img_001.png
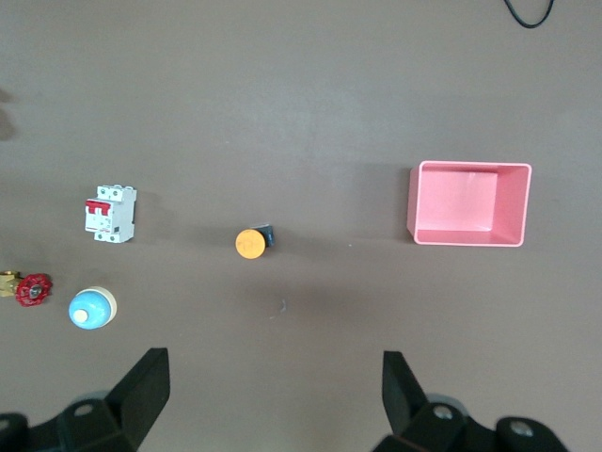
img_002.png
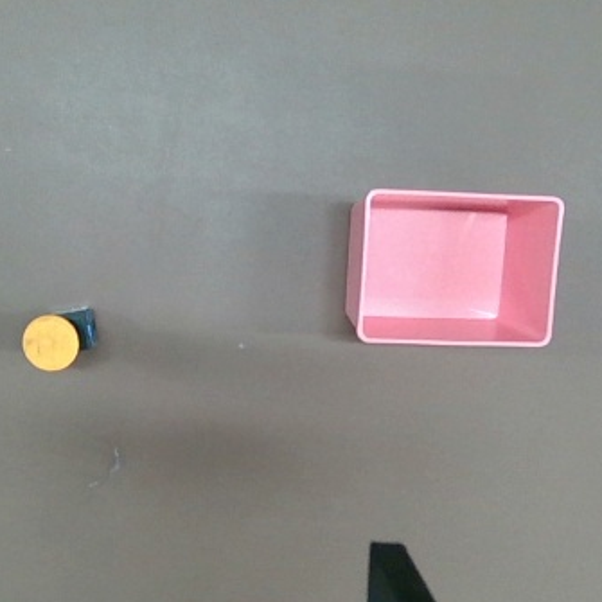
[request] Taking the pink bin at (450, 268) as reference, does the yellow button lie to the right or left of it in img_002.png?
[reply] left
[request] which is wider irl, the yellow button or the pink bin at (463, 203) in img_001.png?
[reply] pink bin
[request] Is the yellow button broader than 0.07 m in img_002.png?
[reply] No.
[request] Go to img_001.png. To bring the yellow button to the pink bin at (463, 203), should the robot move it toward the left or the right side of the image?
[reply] right
